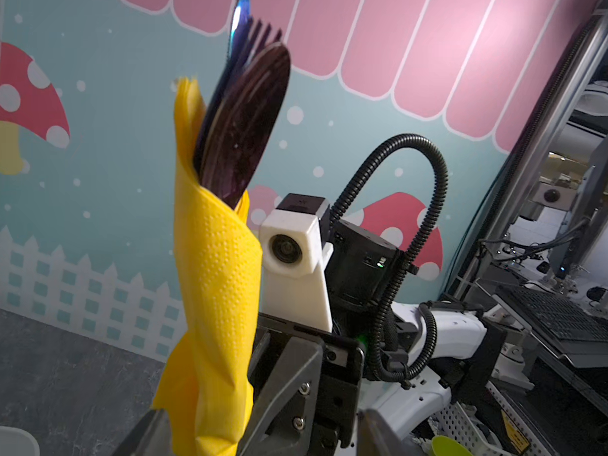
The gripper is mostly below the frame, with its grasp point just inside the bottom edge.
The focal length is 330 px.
how far forward must the claw go to be level with the fork near (x=258, y=39)
Give it in cm. Digits only. -> 5
how far forward must the claw go to be level with the dark spoon near (x=250, y=127)
Give it in cm. Digits only. -> 4
Across and up/down, how far is the dark spoon near (x=250, y=127) from where the TCP is pointing? Give it in cm. Digits only. Use signs: + is right and down. -> (0, -7)
In the gripper frame, how far must I translate up or down so I'm aligned with the fork near (x=258, y=39)? Give it in cm. Digits only. Count down as positive. -> -9
